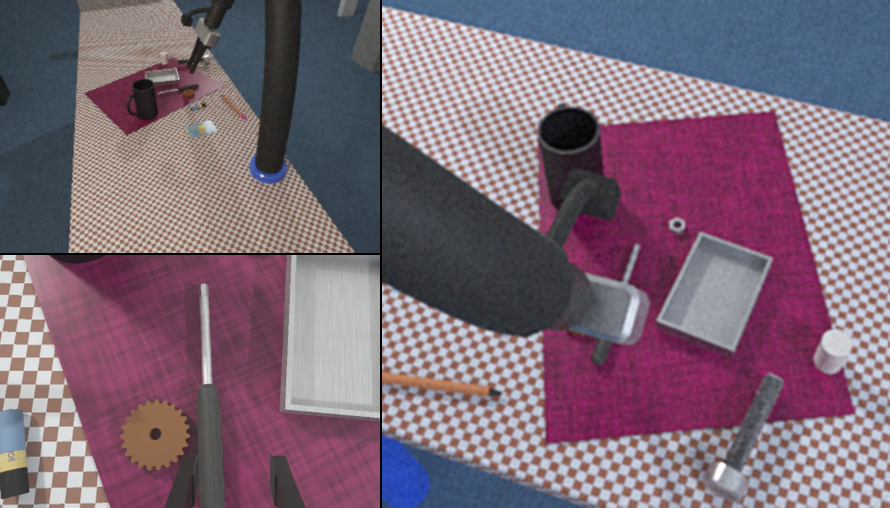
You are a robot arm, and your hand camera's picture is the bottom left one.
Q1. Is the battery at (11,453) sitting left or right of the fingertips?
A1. Left

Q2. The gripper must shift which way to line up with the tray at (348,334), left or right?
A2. Right

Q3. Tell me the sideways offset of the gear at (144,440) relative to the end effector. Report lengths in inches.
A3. Left: 2.1 in

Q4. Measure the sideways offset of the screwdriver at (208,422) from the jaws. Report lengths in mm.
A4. Left: 15 mm

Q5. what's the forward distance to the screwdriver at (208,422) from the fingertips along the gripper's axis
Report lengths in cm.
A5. About 5.9 cm

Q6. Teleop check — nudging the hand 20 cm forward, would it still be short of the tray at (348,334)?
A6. No

